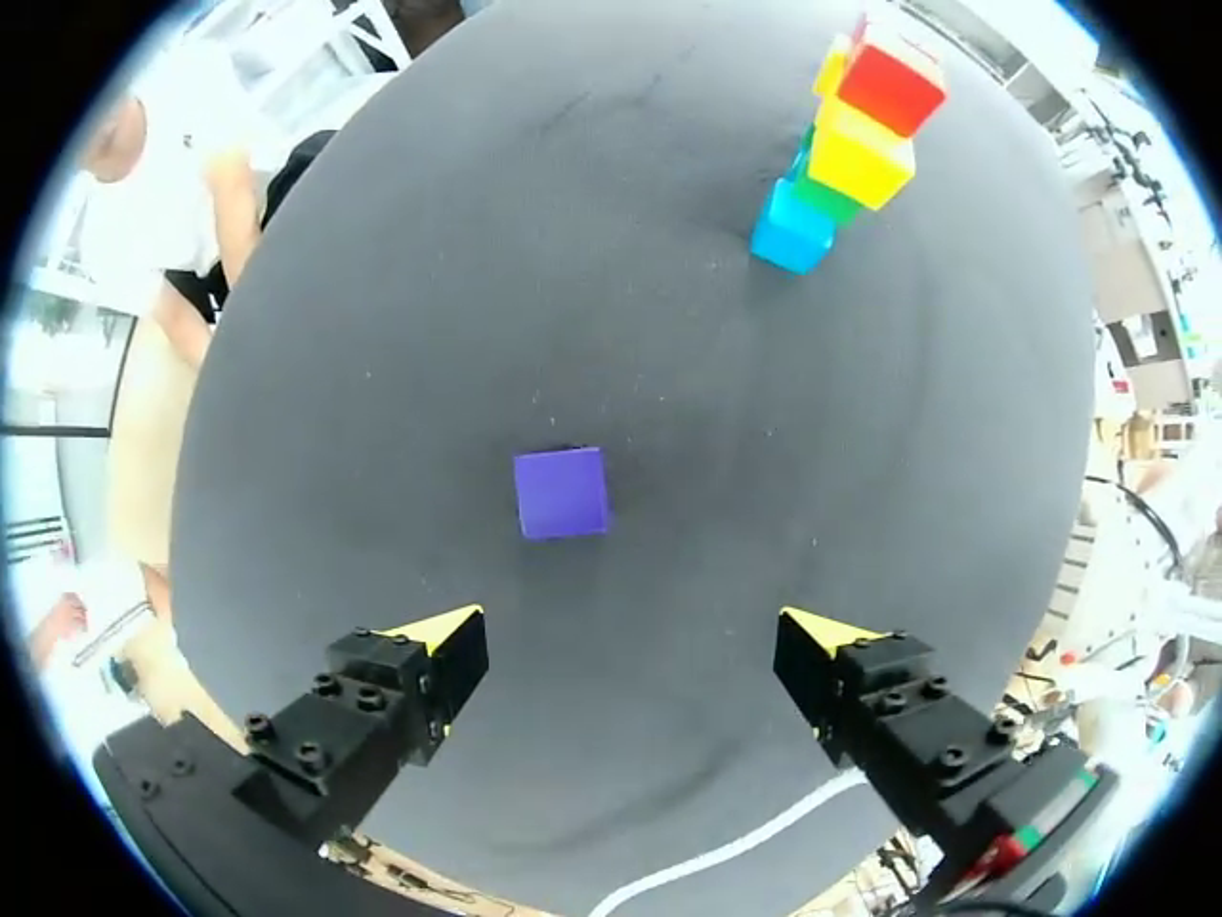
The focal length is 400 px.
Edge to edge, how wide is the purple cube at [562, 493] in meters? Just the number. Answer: 0.031
